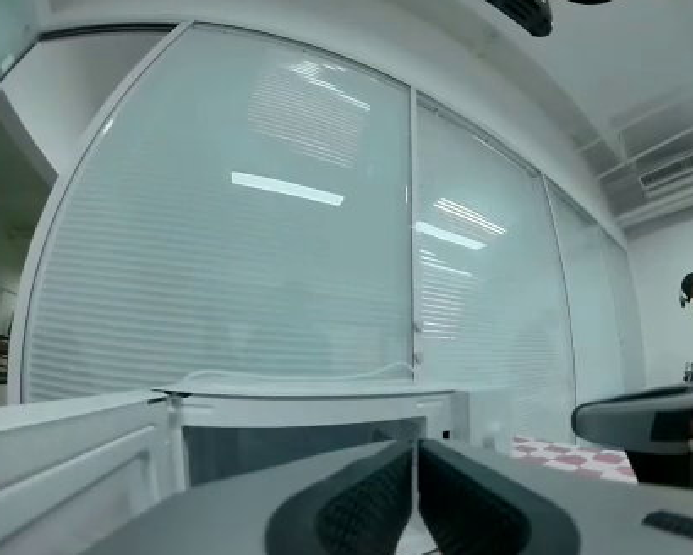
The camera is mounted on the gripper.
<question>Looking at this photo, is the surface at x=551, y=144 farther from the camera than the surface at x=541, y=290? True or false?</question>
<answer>true</answer>
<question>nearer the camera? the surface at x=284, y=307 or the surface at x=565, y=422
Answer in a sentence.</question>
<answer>The surface at x=284, y=307 sits closer.</answer>
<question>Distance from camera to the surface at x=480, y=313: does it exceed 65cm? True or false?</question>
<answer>true</answer>
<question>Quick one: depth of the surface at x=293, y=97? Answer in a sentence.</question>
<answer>The surface at x=293, y=97 sits about 87.0cm away.</answer>
